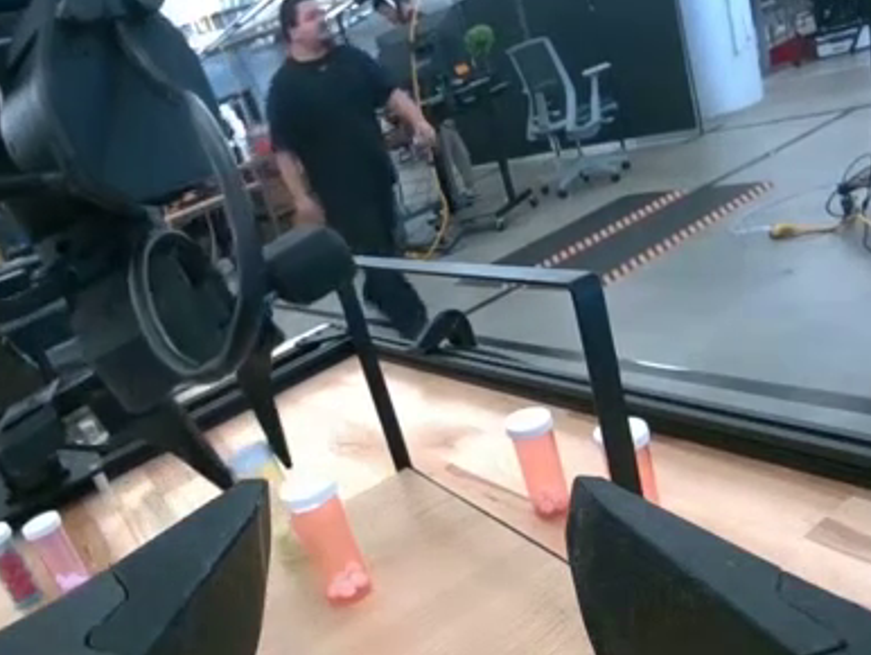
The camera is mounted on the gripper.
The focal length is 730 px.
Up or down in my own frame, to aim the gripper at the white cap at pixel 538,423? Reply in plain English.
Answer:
To aim directly at the white cap at pixel 538,423, the end effector must shift, in its own frame, down.
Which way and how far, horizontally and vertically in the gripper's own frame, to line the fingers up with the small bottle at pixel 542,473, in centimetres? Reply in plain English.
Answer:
The in-plane displacement from the gripper axis to the small bottle at pixel 542,473 amounts to 9.3 cm to the right and 13.0 cm down.
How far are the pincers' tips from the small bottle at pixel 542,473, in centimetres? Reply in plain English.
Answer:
The fingertips are 30.7 cm from the small bottle at pixel 542,473.
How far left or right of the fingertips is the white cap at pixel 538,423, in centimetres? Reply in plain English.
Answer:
Around 8.5 cm to the right.
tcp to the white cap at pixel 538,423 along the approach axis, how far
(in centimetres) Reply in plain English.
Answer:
The white cap at pixel 538,423 is 25.0 cm ahead.
